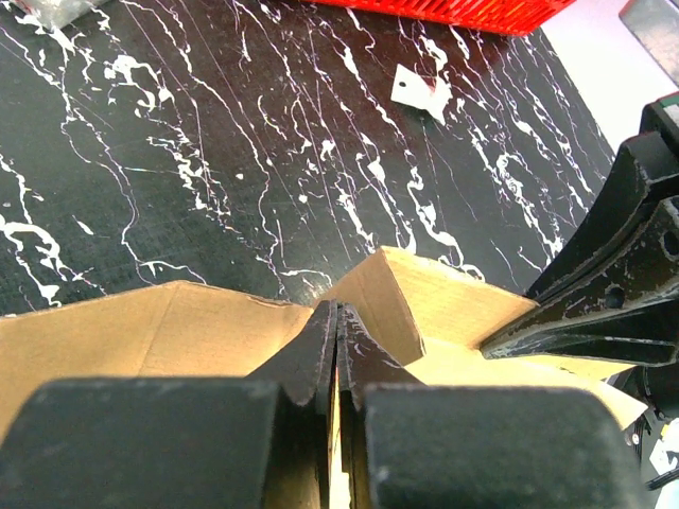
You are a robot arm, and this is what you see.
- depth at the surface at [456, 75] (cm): 45.3
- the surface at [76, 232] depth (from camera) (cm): 23.1
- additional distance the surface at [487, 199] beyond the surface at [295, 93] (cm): 8.2
